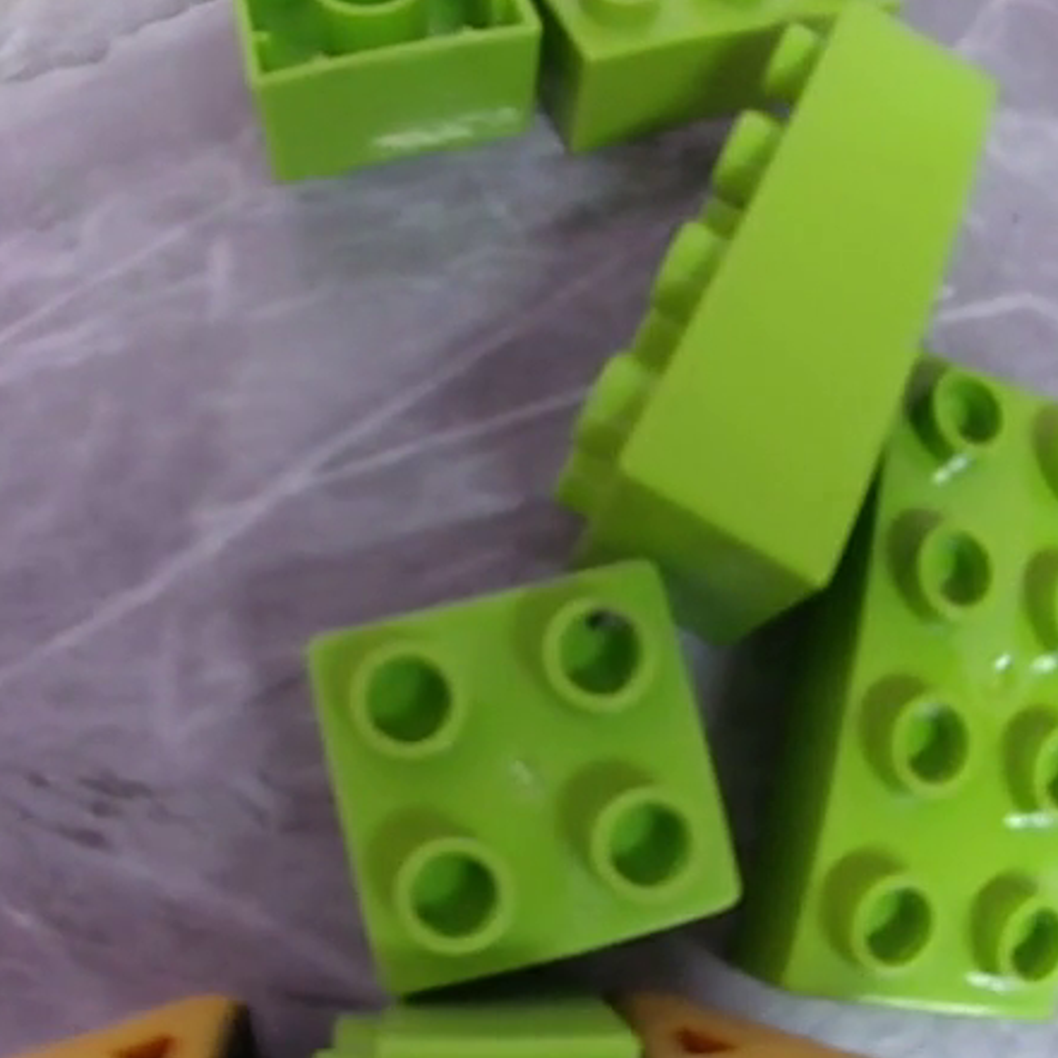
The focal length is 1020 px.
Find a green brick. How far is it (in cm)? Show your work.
Position in the image: (514, 742)
Opposite edges: (342, 821), (701, 734)
Apparent size = sqrt((701 - 342)**2 + (821 - 734)**2) = 369 px
Real size ~ 3.1 cm
Distance = focal length * real size / apparent size = 1020 * 3.1 / 369 = 8.6 cm
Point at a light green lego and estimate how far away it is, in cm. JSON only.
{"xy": [728, 437], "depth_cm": 7.7}
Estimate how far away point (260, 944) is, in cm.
9.7
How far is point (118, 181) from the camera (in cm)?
12.1
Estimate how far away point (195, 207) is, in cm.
11.9
